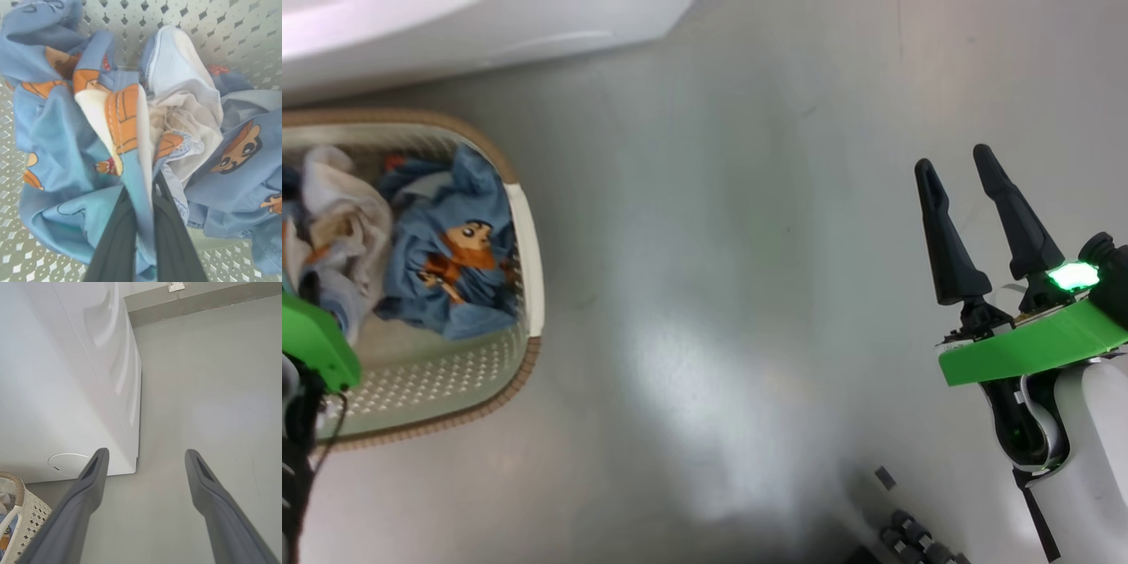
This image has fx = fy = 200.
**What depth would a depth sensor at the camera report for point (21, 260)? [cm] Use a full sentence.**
Relative to the camera, point (21, 260) sits at a depth of 15.5 cm.

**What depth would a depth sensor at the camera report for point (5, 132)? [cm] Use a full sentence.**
Relative to the camera, point (5, 132) sits at a depth of 14.3 cm.

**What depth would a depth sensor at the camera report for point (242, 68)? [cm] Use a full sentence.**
Relative to the camera, point (242, 68) sits at a depth of 13.8 cm.

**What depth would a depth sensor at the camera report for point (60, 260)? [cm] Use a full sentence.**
Relative to the camera, point (60, 260) sits at a depth of 18.3 cm.

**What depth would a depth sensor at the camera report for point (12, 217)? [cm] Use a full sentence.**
Relative to the camera, point (12, 217) sits at a depth of 15.4 cm.

